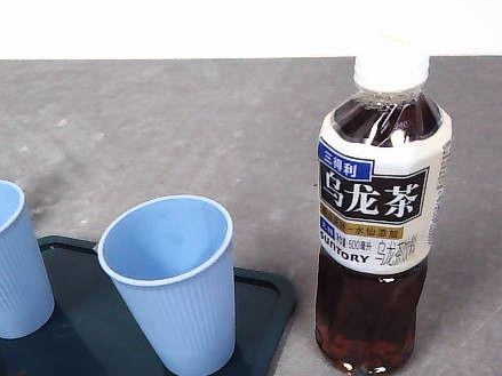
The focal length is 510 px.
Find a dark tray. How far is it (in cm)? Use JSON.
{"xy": [94, 368], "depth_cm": 37.8}
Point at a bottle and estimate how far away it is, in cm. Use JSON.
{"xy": [383, 151], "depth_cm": 22.0}
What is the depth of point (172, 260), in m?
0.358
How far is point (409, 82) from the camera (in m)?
0.206
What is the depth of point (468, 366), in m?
0.330
